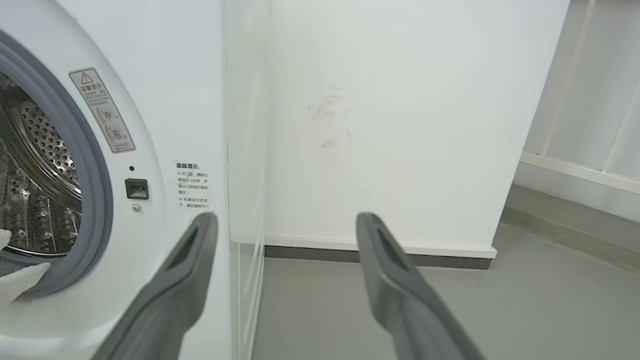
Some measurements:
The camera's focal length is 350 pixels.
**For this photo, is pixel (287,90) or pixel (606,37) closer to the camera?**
pixel (287,90)

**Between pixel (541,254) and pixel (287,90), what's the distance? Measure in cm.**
100.9 centimeters

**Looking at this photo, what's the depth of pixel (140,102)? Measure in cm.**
30.1 centimeters

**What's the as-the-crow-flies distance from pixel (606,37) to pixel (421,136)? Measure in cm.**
89.1 centimeters

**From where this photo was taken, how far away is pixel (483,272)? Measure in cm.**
111.4 centimeters

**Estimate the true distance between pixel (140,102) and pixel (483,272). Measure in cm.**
110.3 centimeters

